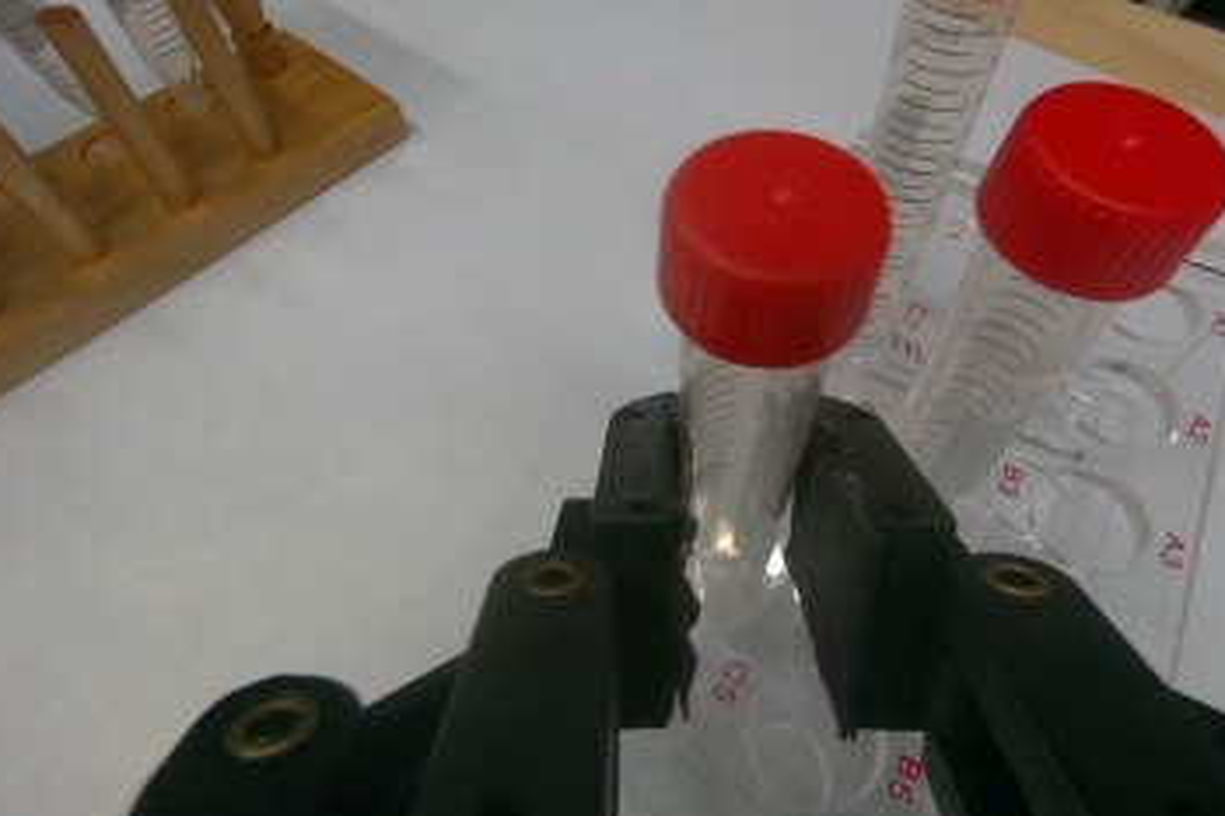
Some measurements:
More than 3 centimetres wide: is that true of the red screw cap at pixel <775, 218>? Return a boolean.
false
How far away does the brown wooden peg rack at pixel <99, 218> sit from the point where this was shot? Say it as you would aloud.
twenty-two centimetres
which is deeper the wooden stand at pixel <337, 124> or the red screw cap at pixel <775, 218>
the wooden stand
